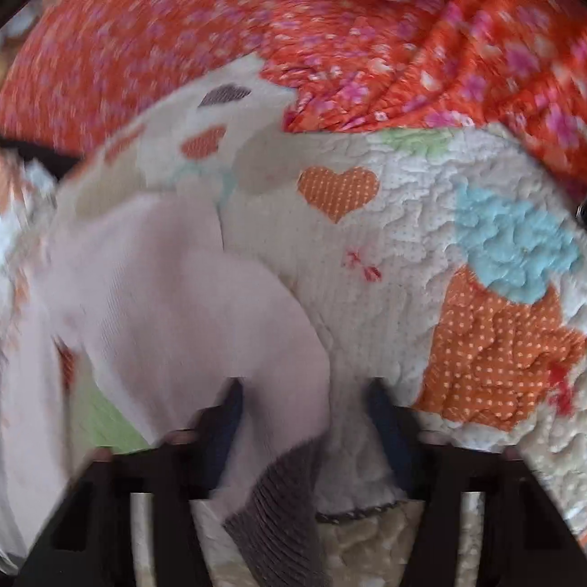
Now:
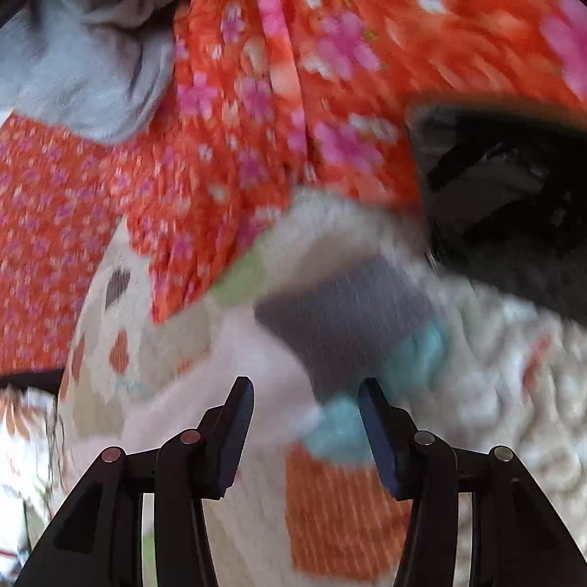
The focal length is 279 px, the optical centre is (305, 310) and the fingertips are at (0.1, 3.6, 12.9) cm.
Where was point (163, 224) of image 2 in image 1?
[335, 70]
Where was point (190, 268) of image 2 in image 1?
[361, 110]
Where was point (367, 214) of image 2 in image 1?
[535, 167]
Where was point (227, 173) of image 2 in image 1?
[446, 75]
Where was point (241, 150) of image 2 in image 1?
[473, 73]
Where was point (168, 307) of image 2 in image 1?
[321, 122]
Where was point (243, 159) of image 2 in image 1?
[468, 78]
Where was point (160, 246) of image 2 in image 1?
[321, 81]
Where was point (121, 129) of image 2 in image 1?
out of view
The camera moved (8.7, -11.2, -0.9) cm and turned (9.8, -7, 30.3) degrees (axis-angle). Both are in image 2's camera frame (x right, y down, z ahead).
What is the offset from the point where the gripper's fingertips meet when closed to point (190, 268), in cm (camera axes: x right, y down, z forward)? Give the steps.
In image 1: (361, 110)
Lens distortion: large, but it mostly cancels out here
Corrected for the turn = (361, 110) rotated by (-9.8, 7, -30.3) degrees = (300, 163)
Disparity in x = 300 - 190 = 110 px
Pixels from centre = 300 - 305 = -5 px
Depth = (focal length * move right - pixels from centre * move ahead) / disparity = (279 * 8.7 - (-5) * (-0.9)) / 110 = (2427.3 - 4.5) / 110 = 2422.8 / 110 = 22.0 cm
Right of the camera: about -9.8 cm
Down from the camera: about -3.6 cm
Offset = (right, down, depth) - fingertips = (-9.8, -3.6, 22.0) - (0.1, 3.6, 12.9) = (-9.9, -7.2, 9.1) cm
Is that point where the fingertips would close? no
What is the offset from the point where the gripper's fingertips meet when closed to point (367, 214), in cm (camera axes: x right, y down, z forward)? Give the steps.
In image 1: (535, 167)
Lens distortion: too large to triangulate
Depth: about 15.2 cm
Right of the camera: about 3.6 cm
Down from the camera: about -5.6 cm
Offset = (right, down, depth) - fingertips = (3.6, -5.6, 15.2) - (0.1, 3.6, 12.9) = (3.5, -9.2, 2.3) cm
Is that point where the fingertips would close? no
